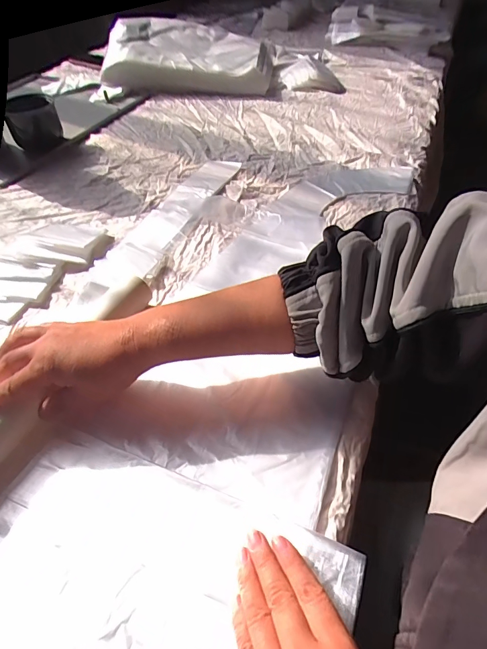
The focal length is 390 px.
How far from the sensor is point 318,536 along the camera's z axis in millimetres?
276

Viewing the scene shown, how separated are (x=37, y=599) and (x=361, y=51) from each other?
1.313 m

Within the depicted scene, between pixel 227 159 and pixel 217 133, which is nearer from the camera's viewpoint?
pixel 227 159

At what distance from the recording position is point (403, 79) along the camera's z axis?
906mm

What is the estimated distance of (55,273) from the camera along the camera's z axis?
463 mm

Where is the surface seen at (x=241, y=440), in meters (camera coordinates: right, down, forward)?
(-0.002, 0.099, 0.330)

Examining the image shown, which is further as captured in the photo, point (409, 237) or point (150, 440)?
point (150, 440)

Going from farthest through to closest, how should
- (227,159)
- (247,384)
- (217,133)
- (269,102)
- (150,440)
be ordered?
(269,102) → (217,133) → (227,159) → (247,384) → (150,440)

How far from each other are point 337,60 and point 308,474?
114.6 cm

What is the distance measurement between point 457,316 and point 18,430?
1.084ft

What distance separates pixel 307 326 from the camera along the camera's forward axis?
291mm

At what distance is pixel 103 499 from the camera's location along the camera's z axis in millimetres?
298

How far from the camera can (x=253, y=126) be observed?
755 mm

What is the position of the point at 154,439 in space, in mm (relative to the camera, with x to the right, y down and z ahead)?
(-76, 99, 334)

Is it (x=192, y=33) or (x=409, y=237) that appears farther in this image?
(x=192, y=33)

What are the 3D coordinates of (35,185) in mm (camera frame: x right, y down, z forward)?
(-334, -223, 622)

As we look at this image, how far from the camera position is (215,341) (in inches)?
12.07

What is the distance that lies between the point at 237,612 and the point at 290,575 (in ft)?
0.132

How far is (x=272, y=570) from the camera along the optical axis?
24.7cm

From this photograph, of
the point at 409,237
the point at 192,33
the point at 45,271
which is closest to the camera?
the point at 409,237

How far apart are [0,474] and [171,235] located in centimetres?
33.3

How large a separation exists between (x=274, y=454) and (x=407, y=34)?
4.357 ft

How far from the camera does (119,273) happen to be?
1.509 ft
